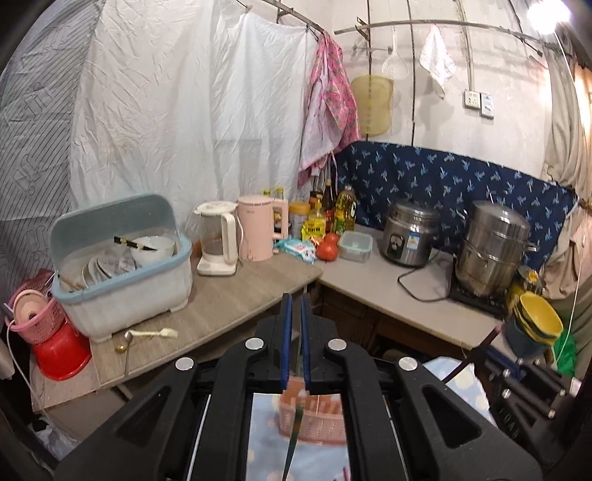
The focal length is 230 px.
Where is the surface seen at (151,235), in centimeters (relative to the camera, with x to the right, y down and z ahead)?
(-44.9, -1.4, 60.7)

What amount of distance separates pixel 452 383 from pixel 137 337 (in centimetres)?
81.1

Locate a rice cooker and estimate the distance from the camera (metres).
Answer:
(407, 237), 0.863 metres

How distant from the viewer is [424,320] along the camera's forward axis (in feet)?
2.022

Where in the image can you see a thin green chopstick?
[292,440]

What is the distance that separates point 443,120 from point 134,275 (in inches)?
56.72

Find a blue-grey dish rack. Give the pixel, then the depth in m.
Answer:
(122, 288), 0.396 m

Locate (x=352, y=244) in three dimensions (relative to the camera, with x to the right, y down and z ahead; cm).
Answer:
(24.2, 1.8, 96.2)

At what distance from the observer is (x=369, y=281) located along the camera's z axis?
32.48 inches

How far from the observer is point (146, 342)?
0.438 meters

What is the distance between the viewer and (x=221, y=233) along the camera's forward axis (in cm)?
78.9

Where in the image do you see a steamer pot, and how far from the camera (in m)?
(492, 247), 0.564 m

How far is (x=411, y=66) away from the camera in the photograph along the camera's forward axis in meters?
0.884

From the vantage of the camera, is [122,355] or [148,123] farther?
[148,123]

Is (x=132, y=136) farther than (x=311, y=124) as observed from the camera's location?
No

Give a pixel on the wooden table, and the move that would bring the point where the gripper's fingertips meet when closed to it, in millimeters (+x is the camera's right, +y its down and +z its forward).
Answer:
(228, 296), offset (-204, 136, 526)

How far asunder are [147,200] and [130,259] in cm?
19.9

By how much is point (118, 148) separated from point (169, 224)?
0.304 metres

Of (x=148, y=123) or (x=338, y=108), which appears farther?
(x=338, y=108)

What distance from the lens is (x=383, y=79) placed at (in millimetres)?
1030

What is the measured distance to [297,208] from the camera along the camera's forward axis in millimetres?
1051

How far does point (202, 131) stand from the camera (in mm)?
681
